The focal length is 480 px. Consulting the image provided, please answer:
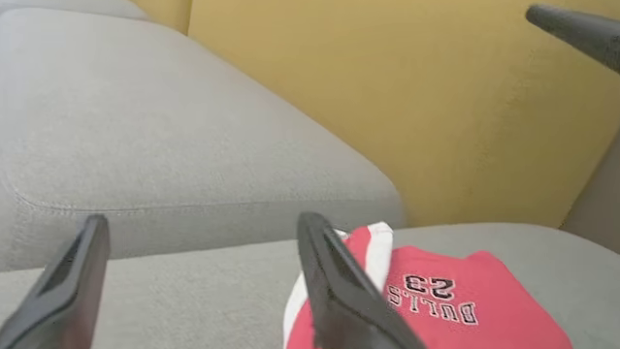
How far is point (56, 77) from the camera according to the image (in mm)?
689

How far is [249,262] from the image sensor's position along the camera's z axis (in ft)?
1.268

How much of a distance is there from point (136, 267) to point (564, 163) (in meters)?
0.698

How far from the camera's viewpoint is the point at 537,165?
0.775m

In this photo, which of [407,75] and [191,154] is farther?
[407,75]

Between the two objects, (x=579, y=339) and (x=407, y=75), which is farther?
(x=407, y=75)

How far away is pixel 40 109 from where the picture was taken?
1.895ft

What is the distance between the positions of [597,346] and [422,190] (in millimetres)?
399

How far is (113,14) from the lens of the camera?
1440 mm

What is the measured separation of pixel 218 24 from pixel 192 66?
16.71 inches

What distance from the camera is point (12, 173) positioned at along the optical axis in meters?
0.458

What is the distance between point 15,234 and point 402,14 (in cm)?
67.5

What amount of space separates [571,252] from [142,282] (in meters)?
0.496

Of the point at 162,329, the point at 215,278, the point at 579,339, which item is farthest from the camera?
the point at 579,339

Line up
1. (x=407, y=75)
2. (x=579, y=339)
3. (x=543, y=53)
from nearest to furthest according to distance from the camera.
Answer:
(x=579, y=339), (x=543, y=53), (x=407, y=75)

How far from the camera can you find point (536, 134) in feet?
2.421

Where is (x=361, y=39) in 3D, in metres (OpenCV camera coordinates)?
(0.086, -0.240, 0.891)

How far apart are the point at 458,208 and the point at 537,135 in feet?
0.470

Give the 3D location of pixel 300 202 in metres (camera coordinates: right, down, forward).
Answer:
(-0.013, 0.034, 0.598)

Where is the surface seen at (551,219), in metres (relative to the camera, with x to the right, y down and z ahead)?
(0.392, 0.077, 0.885)

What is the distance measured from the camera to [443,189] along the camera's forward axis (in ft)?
2.519

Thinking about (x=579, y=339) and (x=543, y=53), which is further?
(x=543, y=53)

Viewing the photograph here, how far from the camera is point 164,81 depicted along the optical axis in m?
0.784
